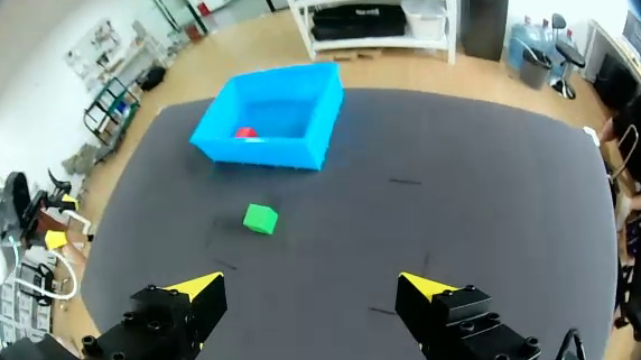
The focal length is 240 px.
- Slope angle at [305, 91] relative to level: 79 degrees
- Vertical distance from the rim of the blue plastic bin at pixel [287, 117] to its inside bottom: 0.070 m
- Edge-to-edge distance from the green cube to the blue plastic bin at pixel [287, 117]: 0.067 m
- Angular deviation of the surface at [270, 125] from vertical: 88 degrees
